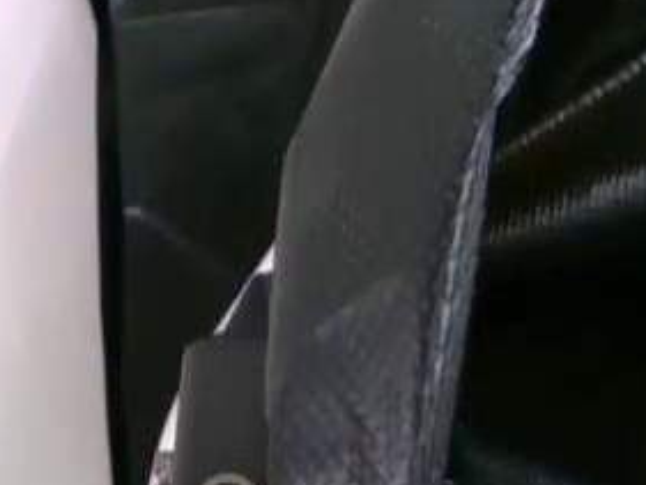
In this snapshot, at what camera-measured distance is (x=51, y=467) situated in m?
0.393

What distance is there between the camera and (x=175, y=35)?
30.5 centimetres

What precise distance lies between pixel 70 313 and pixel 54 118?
0.078 metres

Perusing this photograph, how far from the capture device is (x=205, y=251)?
13.65 inches

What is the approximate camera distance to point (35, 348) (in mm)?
368

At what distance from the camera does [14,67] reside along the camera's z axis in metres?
0.323

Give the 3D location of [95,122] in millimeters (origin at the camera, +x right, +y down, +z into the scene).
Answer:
(-108, -42, 347)

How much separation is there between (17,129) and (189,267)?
9.2 centimetres

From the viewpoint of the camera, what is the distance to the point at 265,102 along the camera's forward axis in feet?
1.117

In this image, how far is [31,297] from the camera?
35.8 centimetres

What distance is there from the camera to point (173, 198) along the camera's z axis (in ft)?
1.072

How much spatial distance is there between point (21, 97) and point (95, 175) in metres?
0.045

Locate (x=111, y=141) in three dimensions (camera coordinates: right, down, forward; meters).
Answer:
(-0.090, -0.032, 0.311)

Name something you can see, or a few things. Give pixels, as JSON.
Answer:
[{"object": "garbage bag", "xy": [382, 435]}]

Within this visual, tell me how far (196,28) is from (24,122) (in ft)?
0.297
